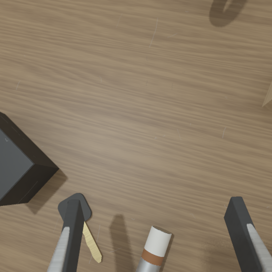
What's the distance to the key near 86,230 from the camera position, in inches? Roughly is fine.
7 inches.
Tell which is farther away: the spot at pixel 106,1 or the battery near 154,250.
The spot at pixel 106,1.
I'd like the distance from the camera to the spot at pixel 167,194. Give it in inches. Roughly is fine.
7 inches.
